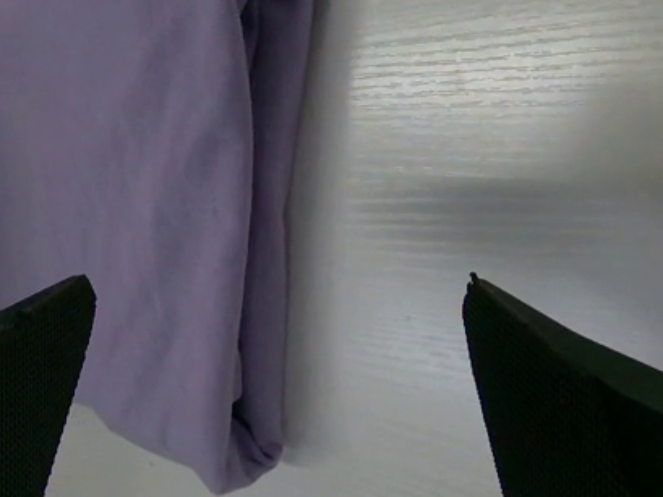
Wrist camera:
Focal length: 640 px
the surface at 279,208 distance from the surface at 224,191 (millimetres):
25
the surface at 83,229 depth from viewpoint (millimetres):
252
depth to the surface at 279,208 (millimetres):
227
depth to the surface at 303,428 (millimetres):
266
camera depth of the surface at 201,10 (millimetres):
186
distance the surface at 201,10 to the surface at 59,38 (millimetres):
77
